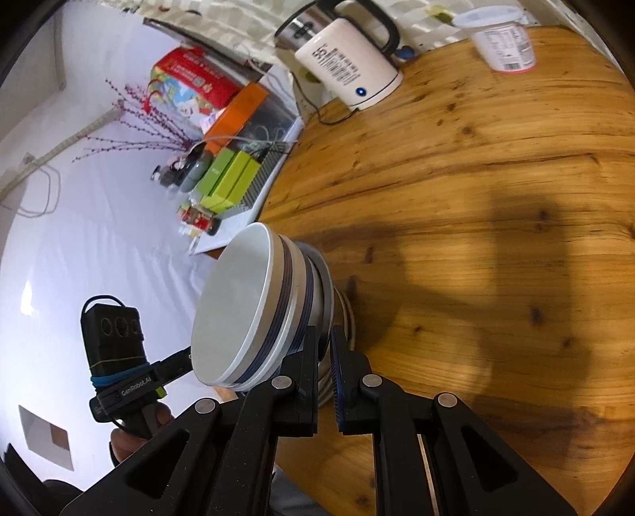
* **real distance the bowls near (246, 314) to the surface at (357, 101):** 43 centimeters
* **foreground pick, the bowls near (246, 314) vs the surface at (194, 176):** the bowls near (246, 314)
* **the surface at (515, 320) vs the surface at (172, 128) farther:** the surface at (172, 128)
* **nearer item, the surface at (406, 232) vs the surface at (357, 101):** the surface at (406, 232)
